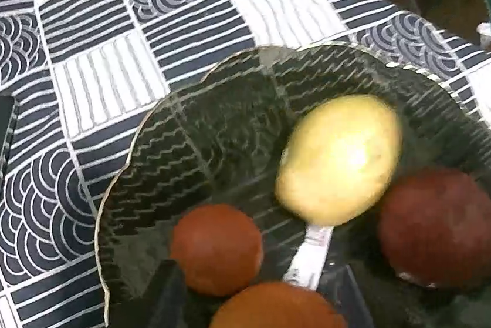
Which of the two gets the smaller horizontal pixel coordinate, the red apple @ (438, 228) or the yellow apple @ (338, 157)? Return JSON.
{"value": "the yellow apple"}
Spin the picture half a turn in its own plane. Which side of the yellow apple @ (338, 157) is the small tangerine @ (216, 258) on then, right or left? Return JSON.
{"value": "right"}
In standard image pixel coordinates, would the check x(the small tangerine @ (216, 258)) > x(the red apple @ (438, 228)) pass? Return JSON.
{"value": "no"}
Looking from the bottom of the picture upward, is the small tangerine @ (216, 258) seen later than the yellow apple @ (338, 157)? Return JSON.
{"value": "no"}
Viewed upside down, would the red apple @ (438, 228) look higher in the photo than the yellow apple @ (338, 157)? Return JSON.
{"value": "yes"}
